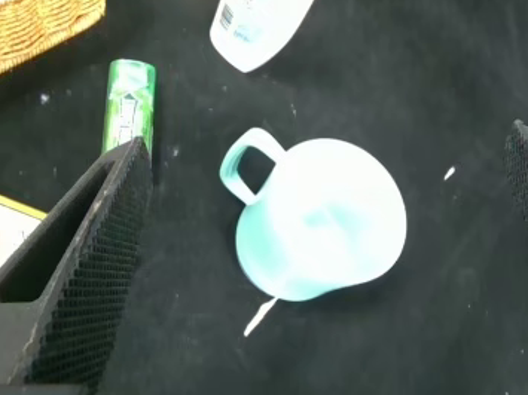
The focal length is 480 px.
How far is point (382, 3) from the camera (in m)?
0.47
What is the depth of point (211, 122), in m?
0.35
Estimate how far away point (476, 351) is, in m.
0.35
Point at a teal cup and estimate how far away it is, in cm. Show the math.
Position in the image: (322, 223)
Edge pixels: (301, 143), (333, 289)
Apparent size = sqrt((333 - 301)**2 + (289 - 143)**2) = 149 px
True size ~ 7.6 cm
Depth = focal length * true size / apparent size = 480 * 7.6 / 149 = 24.5 cm
